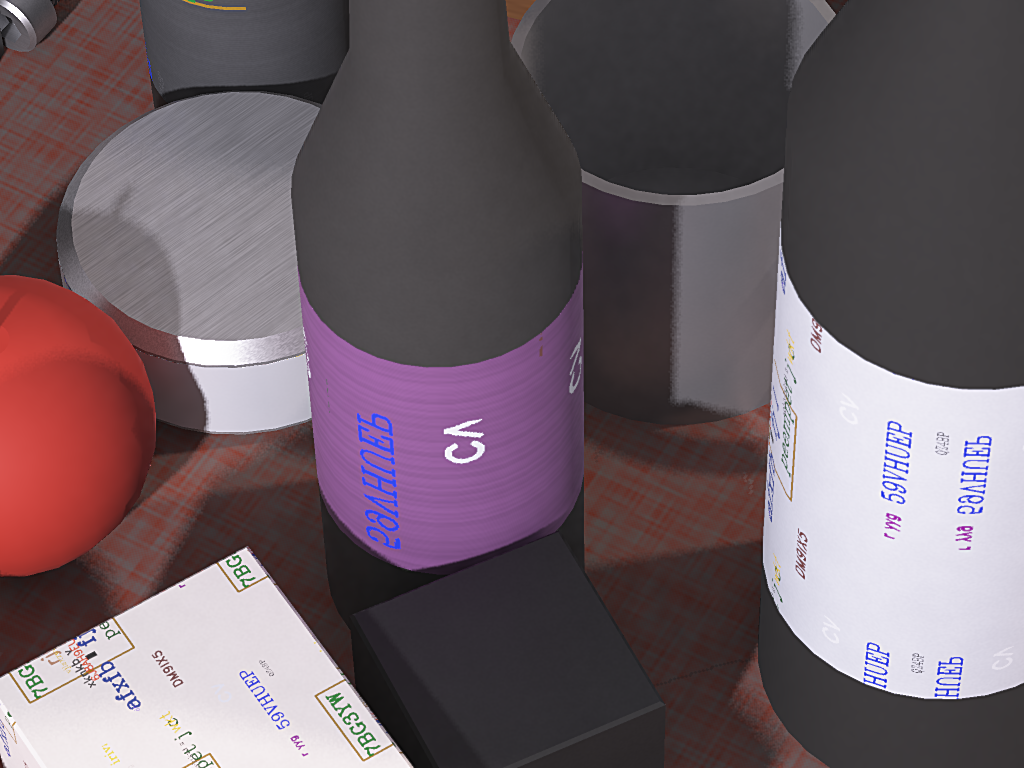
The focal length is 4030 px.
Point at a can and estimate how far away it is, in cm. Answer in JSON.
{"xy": [199, 255], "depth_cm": 95.2}
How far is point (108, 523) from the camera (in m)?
0.92
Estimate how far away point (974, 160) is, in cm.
74.0
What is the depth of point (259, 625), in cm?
85.5
